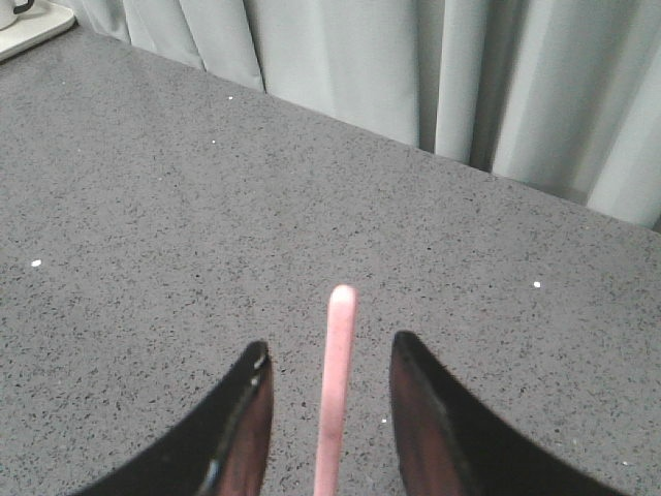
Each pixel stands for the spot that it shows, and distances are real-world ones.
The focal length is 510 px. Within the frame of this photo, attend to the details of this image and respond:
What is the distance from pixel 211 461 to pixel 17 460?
0.32 metres

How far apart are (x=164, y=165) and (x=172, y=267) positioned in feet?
0.45

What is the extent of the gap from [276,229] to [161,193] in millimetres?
122

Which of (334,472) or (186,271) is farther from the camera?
(186,271)

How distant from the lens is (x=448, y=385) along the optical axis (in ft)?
0.29

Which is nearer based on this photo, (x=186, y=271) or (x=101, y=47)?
(x=186, y=271)

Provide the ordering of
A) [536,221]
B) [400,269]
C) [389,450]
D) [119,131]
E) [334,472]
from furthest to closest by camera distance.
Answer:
[119,131]
[536,221]
[400,269]
[389,450]
[334,472]

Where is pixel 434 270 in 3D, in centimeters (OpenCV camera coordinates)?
(8.4, 2.7, 39.7)

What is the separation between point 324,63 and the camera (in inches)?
19.81

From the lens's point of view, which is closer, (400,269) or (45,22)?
(400,269)

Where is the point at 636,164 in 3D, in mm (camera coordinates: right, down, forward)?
(238, -55, 395)

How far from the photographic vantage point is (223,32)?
1.801ft

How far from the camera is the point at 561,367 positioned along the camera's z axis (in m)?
0.34

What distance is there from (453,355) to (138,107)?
0.44 meters

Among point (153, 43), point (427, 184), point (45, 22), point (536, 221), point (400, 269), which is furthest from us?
point (45, 22)

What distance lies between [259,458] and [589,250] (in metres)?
0.38

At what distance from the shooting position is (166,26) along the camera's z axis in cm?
60.2

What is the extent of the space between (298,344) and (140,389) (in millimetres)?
108

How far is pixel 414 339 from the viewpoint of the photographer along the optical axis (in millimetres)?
110

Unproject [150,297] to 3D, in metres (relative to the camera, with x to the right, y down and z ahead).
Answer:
(-0.136, 0.047, 0.393)

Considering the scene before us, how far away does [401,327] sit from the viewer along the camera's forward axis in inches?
14.27

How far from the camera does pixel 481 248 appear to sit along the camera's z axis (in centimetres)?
40.9

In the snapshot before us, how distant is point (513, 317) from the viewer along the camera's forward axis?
0.36 meters
